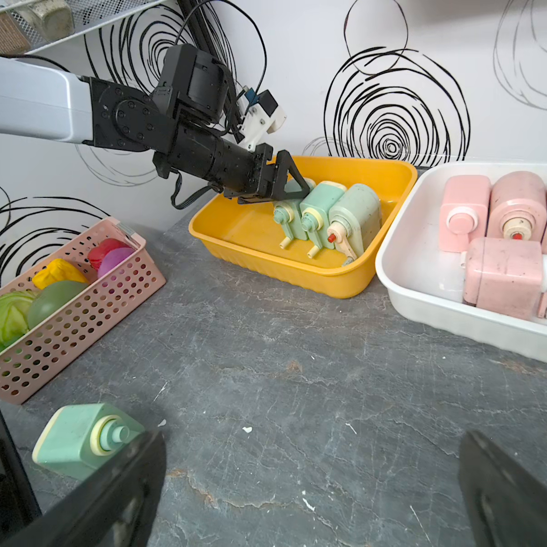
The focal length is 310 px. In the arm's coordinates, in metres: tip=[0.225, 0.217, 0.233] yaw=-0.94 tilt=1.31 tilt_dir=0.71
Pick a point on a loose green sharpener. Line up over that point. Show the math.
Loose green sharpener: at (86, 438)
Spot straight below the gripper: below the picture
Gap right in the picture ≈ -0.274 m
Gap up in the picture ≈ 0.083 m
Picture right, in the arm's axes = (cos(yaw), sin(yaw)) = (cos(-0.94), sin(-0.94)) = (0.590, -0.808)
Picture up, in the arm's axes = (-sin(yaw), cos(yaw)) = (0.808, 0.590)
Move = gap right × picture right + gap up × picture up = -0.274 × (0.590, -0.808) + 0.083 × (0.808, 0.590) = (-0.095, 0.270) m
Goal = tip + move = (0.225, 0.217) + (-0.095, 0.270) = (0.130, 0.487) m
Distance to move = √((-0.095)² + 0.270²) = 0.286 m
Lined up already (within 0.02 m)? 0.286 ≥ 0.02, so no
